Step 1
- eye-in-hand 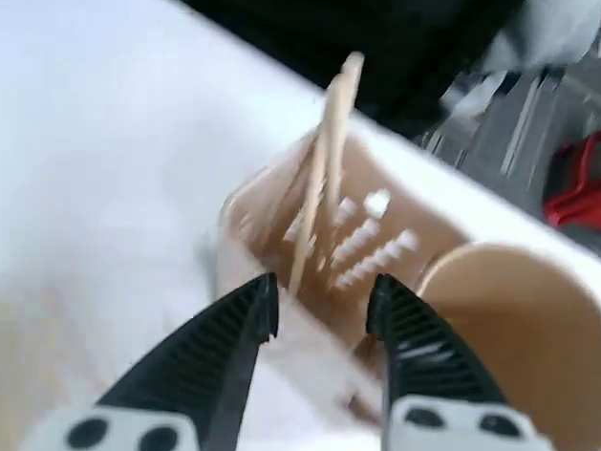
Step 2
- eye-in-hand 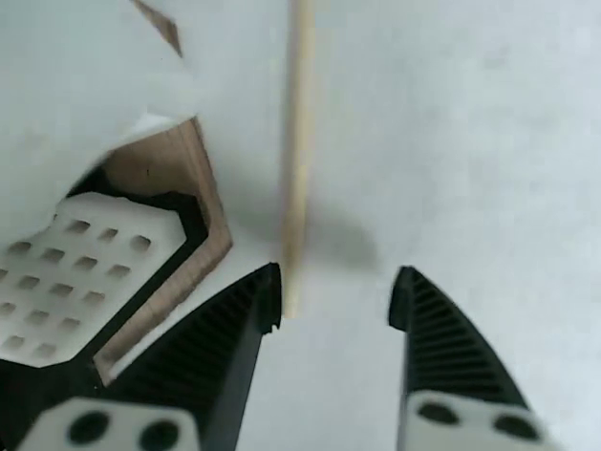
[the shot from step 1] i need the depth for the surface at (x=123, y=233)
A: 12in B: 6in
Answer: A
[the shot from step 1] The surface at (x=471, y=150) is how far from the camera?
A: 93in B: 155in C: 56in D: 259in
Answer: C
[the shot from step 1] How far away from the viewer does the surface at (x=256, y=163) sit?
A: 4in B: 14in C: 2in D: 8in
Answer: B
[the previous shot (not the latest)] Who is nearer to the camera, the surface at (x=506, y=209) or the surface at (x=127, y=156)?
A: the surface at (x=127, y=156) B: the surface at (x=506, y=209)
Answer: A
